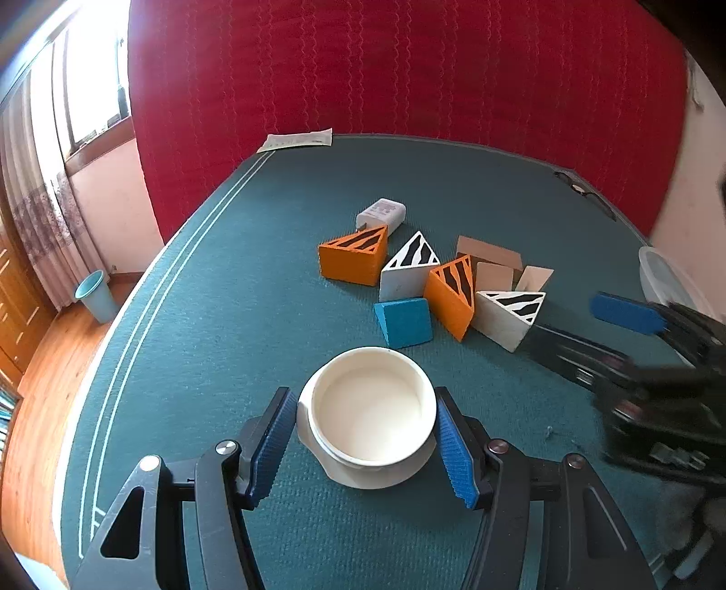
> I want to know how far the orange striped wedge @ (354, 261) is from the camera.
189 mm.
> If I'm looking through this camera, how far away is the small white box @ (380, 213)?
230 mm.
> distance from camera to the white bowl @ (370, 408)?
112 mm.
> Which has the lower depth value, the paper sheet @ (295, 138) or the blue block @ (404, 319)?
The blue block.
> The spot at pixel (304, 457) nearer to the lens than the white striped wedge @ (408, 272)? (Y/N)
Y.
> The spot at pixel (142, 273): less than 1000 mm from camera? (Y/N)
N.
